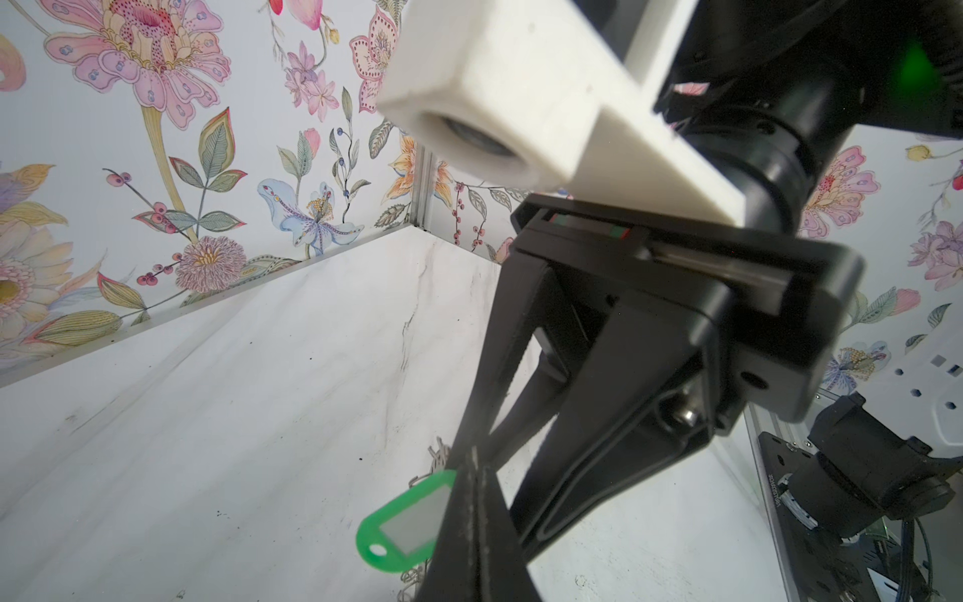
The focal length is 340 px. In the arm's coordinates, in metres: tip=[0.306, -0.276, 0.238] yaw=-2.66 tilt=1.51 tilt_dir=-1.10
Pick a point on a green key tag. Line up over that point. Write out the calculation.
Green key tag: pixel (423, 502)
Spot straight below the gripper: (473, 487)
Offset right in the image: about -0.012 m
Offset up in the image: about 0.010 m (measured in the arm's xy plane; from this camera angle, the point appears below the landing spot)
Image right, in the arm's axes = (cos(yaw), sin(yaw)) = (cos(-2.66), sin(-2.66)) = (-0.886, -0.463)
Image up, in the arm's axes = (-sin(yaw), cos(yaw)) = (0.463, -0.886)
Move = offset right * image right + offset up * image up = -0.012 * (-0.886, -0.463) + 0.010 * (0.463, -0.886) = (0.015, -0.003) m
New position = tip + move = (0.306, -0.276) + (0.015, -0.003) = (0.321, -0.279) m
Length of the move = sqrt(0.015^2 + (-0.003)^2) = 0.015 m
Already lined up (within 0.02 m)? 0.015 < 0.02, so yes
